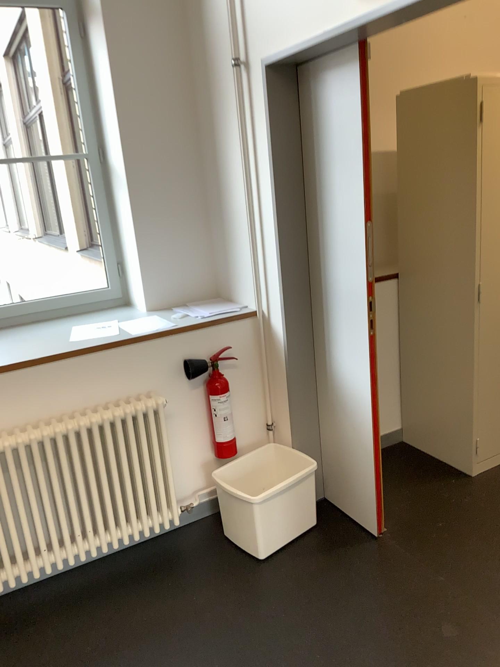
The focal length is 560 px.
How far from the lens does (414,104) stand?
2674mm

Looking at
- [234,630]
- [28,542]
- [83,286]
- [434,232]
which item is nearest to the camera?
[234,630]

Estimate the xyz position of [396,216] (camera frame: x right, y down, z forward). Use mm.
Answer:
(808, -604, 3066)

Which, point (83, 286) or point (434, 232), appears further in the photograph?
point (83, 286)

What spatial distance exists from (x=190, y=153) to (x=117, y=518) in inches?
69.9

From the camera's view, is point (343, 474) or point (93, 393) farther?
point (343, 474)

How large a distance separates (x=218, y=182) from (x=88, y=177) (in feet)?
2.35

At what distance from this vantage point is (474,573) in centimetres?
217

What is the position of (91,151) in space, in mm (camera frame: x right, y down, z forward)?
(-816, -905, 2885)

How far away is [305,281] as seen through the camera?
244cm

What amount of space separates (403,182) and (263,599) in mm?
2051

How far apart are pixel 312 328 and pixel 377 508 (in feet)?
2.70

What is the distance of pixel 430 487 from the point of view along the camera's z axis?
9.11ft

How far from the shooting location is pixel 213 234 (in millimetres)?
2887

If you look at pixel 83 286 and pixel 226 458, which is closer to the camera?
pixel 226 458

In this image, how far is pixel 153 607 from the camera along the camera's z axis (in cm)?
215

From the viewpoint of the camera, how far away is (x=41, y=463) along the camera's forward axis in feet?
7.32

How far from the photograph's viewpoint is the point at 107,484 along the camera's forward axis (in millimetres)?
2314

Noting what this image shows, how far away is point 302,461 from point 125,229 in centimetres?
144

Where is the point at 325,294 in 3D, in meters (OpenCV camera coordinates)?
(0.33, -0.14, 2.40)

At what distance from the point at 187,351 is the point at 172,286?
1.74 ft

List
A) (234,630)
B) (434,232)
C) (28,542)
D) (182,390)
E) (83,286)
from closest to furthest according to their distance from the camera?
1. (234,630)
2. (28,542)
3. (182,390)
4. (434,232)
5. (83,286)

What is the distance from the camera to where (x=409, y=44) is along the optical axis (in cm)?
312
